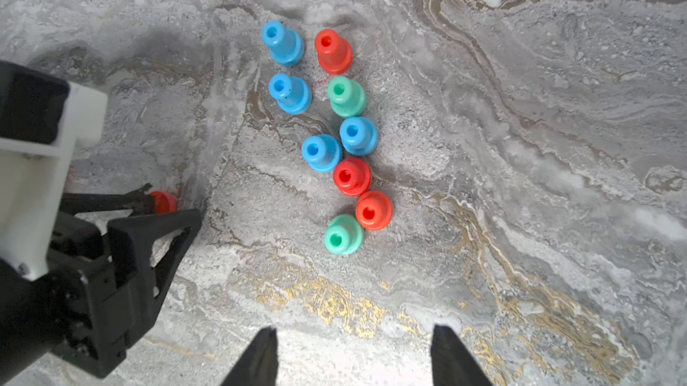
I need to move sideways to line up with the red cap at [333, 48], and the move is 19 millimetres left.
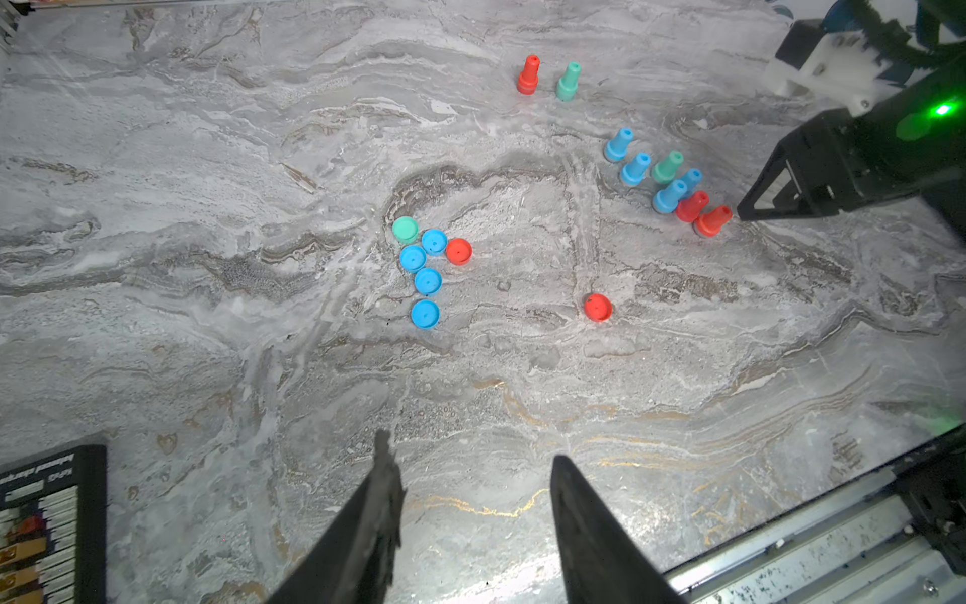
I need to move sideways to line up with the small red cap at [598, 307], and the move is 125 millimetres right.
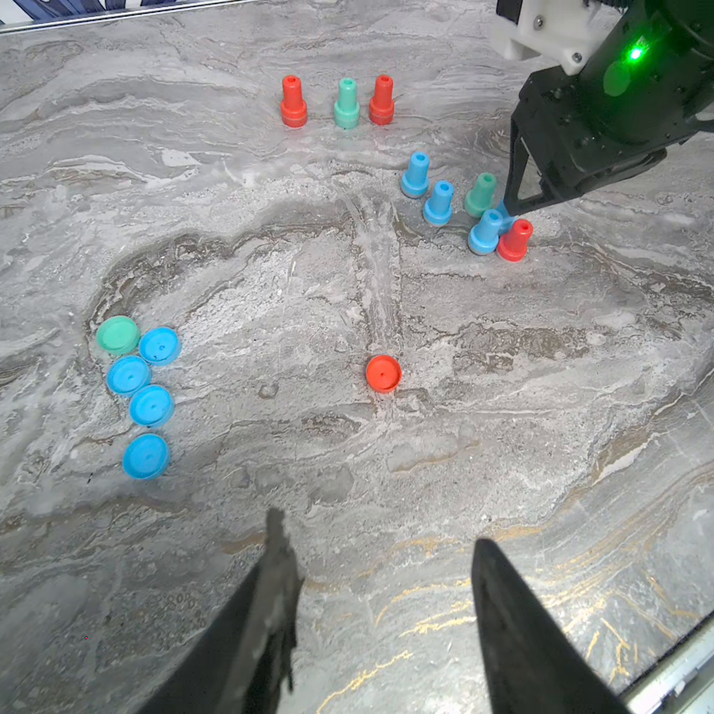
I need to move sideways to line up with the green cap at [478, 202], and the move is 85 millimetres right.
